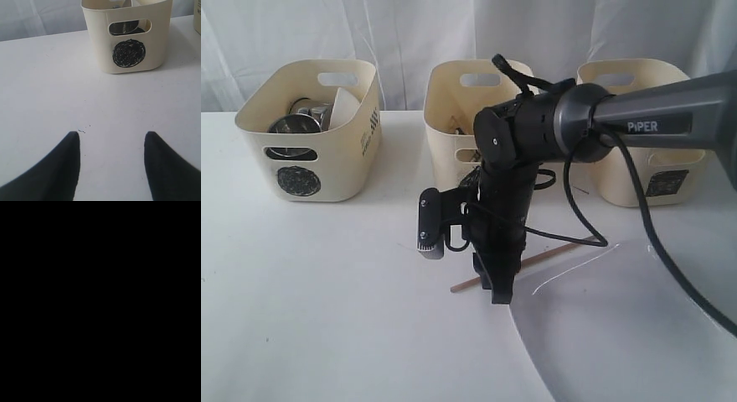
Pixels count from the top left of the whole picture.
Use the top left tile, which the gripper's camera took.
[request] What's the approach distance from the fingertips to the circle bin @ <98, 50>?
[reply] 29.5cm
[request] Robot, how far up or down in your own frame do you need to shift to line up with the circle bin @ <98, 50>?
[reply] 0.7cm up
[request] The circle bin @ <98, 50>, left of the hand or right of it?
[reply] Left
